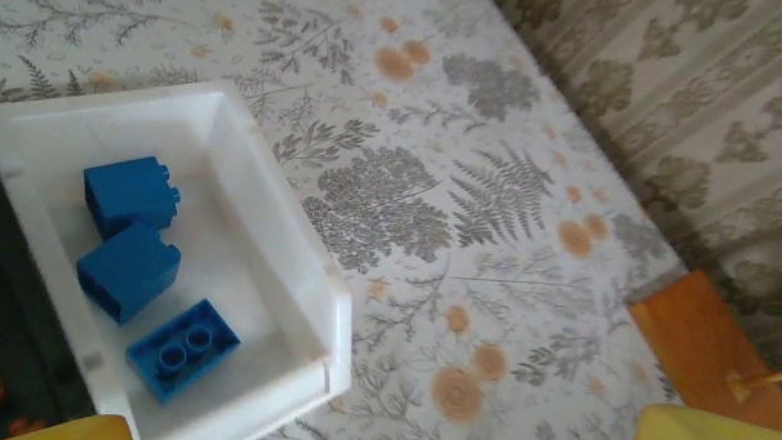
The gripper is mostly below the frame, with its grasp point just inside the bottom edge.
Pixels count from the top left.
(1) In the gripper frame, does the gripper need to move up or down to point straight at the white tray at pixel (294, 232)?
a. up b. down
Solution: b
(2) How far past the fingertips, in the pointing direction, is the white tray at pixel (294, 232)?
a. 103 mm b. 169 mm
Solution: b
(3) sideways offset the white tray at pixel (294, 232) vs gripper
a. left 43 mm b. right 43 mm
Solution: a
